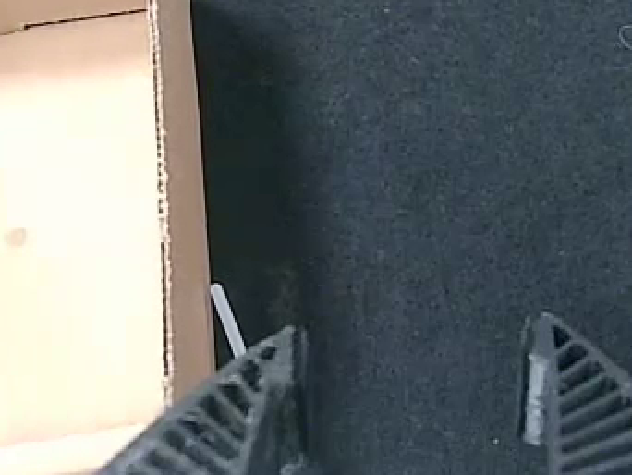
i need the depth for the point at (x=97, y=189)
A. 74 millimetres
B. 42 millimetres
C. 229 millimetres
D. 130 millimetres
C.
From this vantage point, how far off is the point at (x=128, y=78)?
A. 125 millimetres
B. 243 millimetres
B.
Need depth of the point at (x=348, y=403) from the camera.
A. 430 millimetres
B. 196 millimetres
B.
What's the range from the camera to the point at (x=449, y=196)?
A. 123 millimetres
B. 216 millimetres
B.
